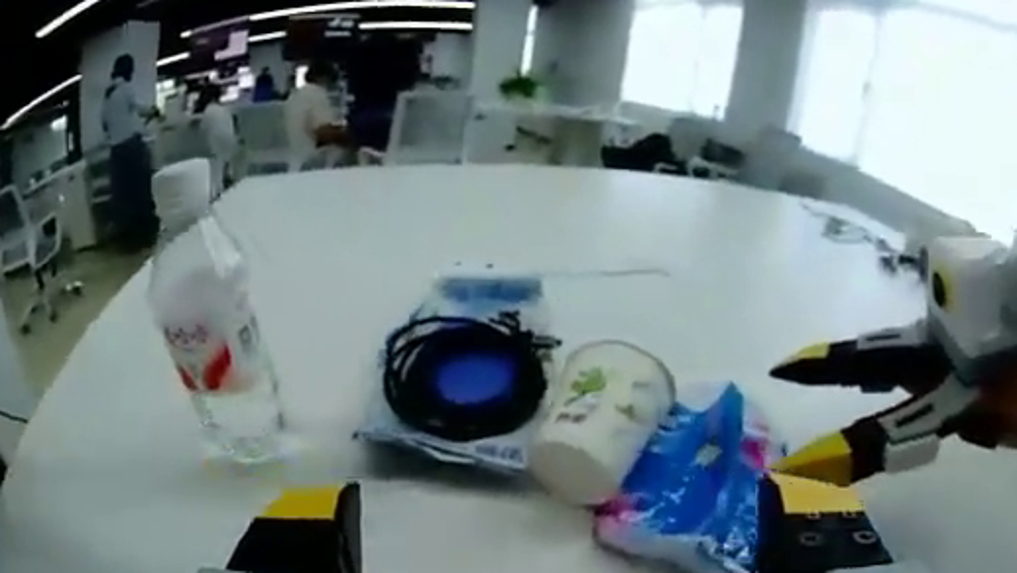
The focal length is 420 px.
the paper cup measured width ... 5.7 cm
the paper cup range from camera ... 22.1 cm
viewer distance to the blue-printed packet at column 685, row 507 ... 20.2 cm
